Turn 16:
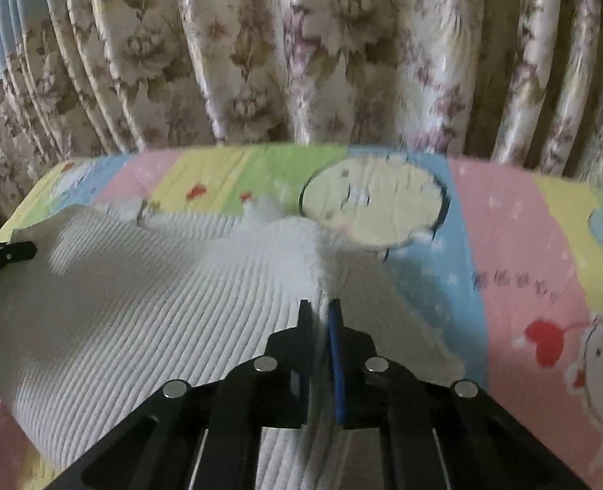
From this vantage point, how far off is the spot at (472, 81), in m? Looks like 0.334 metres.
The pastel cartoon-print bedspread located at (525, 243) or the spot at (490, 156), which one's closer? The pastel cartoon-print bedspread located at (525, 243) is nearer the lens.
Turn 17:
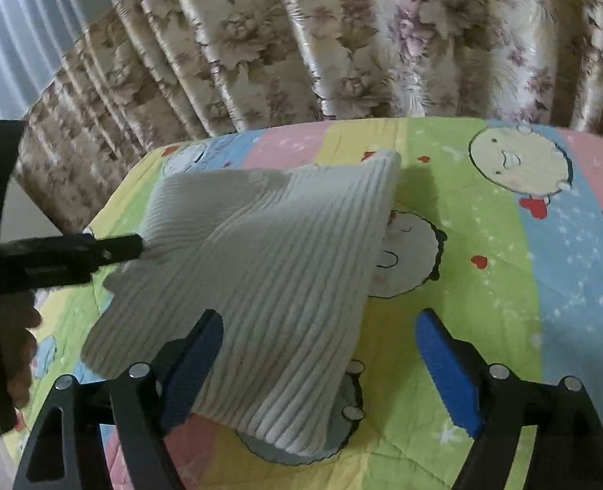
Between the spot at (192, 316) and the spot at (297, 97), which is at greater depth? I think the spot at (297, 97).
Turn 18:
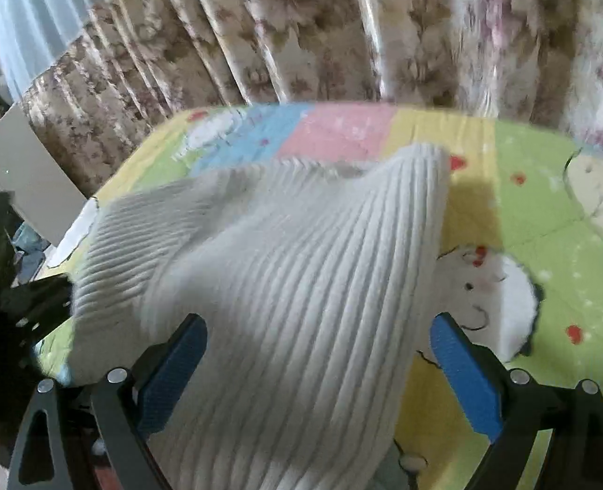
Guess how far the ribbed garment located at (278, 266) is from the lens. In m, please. Roughly 0.149 metres.
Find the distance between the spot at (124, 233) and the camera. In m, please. 0.177 metres from the camera.
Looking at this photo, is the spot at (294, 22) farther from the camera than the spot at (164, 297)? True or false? True.
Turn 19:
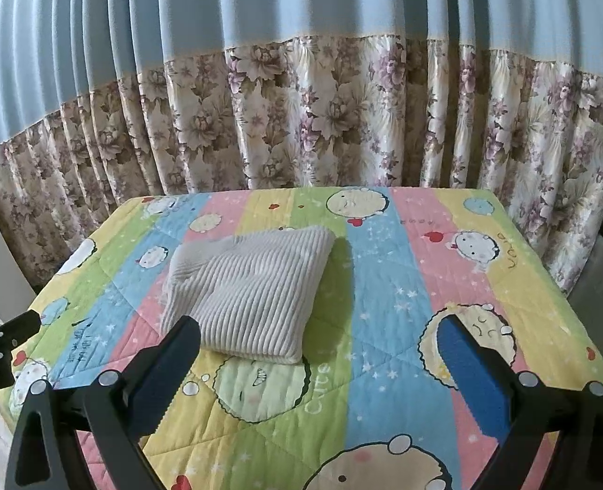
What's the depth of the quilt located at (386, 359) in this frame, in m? It's roughly 0.320 metres from the lens.
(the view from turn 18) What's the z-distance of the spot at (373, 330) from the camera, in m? The depth is 0.116 metres.
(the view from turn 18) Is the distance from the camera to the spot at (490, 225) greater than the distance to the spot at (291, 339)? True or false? True.
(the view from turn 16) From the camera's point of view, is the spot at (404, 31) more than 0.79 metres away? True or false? False.
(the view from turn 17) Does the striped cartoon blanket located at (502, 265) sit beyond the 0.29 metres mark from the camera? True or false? False.
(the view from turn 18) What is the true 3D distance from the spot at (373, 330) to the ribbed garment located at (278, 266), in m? Roughly 0.059 metres.
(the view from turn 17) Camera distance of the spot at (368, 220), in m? Estimated at 0.211 metres.
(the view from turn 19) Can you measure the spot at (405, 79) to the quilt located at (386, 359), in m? About 0.758 metres apart.
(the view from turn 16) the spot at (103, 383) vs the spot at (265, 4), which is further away The spot at (265, 4).
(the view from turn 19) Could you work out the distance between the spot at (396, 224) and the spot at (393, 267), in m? Just about 0.136 metres.
